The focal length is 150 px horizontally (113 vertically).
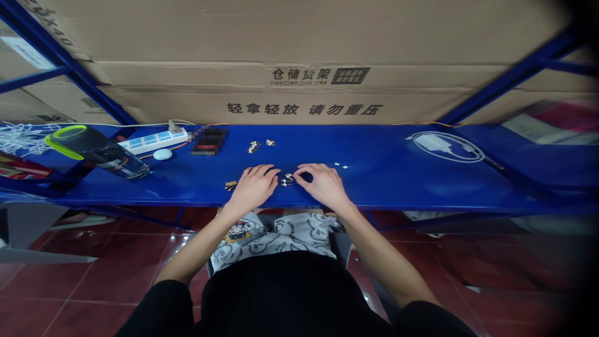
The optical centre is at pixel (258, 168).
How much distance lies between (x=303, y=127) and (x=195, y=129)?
41.2 centimetres

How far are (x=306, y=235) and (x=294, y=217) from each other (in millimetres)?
84

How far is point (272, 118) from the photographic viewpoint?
1.731 ft

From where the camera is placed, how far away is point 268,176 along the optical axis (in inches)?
13.16

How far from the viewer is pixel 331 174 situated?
0.316m

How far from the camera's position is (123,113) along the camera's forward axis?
508mm

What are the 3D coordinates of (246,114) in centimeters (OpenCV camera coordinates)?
(-4.3, -24.8, 51.0)

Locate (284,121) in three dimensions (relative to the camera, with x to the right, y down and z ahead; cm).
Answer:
(9.7, -22.9, 54.4)

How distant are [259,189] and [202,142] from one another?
28.5 cm

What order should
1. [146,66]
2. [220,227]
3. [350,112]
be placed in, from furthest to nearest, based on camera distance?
[350,112]
[146,66]
[220,227]

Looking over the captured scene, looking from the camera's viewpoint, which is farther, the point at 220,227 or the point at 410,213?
the point at 410,213

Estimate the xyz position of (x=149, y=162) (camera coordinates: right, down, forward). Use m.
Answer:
(-0.330, -0.027, 0.451)

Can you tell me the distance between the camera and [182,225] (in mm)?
959

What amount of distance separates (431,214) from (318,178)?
1.239 m

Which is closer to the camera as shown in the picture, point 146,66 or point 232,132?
point 146,66

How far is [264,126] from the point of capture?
579 millimetres

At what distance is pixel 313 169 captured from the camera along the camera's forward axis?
1.087 feet

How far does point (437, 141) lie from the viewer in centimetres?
44.8

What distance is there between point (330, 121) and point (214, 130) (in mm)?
415

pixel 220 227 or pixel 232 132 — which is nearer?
pixel 220 227

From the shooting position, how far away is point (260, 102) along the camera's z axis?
18.11 inches

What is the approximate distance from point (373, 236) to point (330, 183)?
0.148 meters

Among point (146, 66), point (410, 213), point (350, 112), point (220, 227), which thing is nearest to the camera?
point (220, 227)
